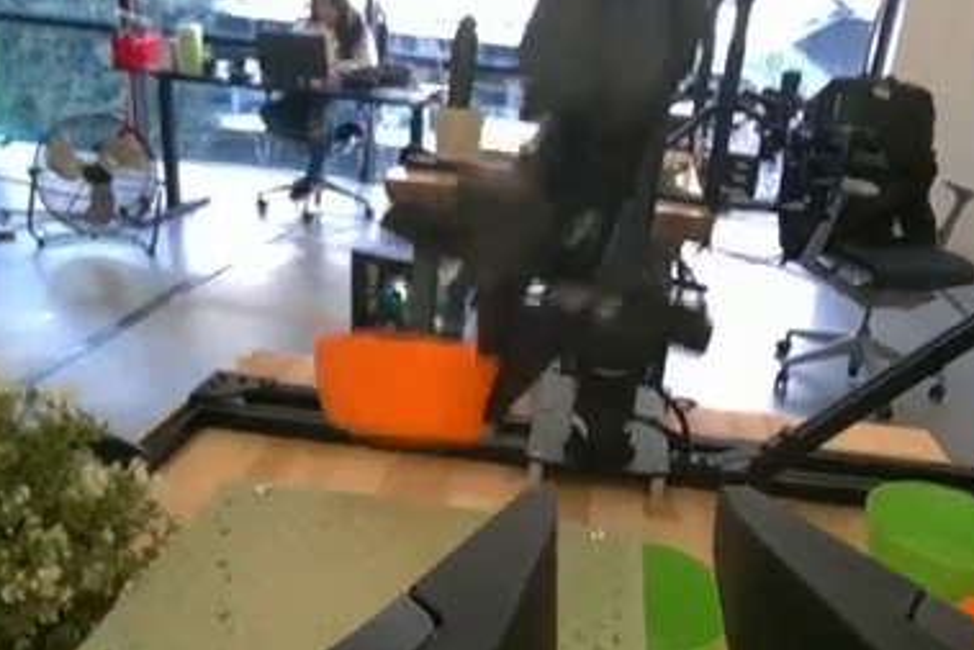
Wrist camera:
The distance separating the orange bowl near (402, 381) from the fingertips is 13.4 inches.
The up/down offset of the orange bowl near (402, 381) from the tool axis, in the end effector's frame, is 3.6 inches down.
